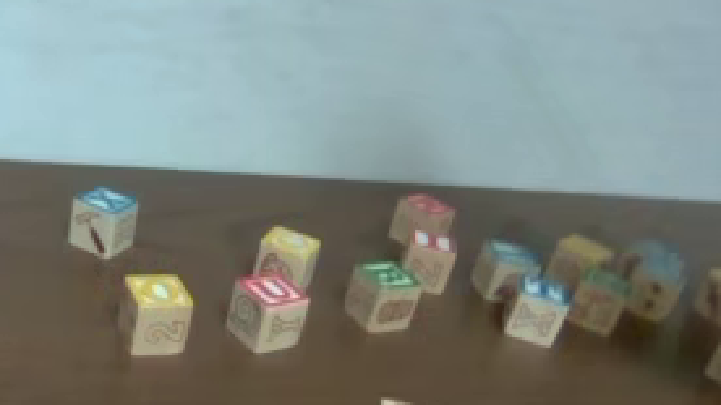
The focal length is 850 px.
### Along the viewing direction, how far away is point (x=338, y=330) (inches)?
approx. 19.3 inches

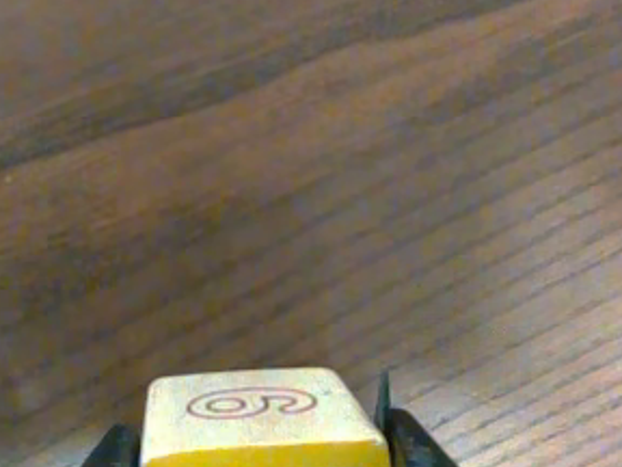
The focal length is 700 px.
### Along the viewing direction, how far away is point (x=590, y=381) (inches)?
approx. 4.9 inches

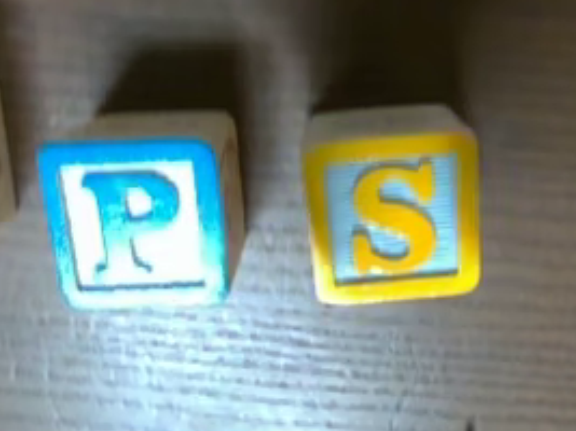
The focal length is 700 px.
### Along the viewing direction, how far away is point (x=70, y=72) (inches)?
approx. 5.8 inches

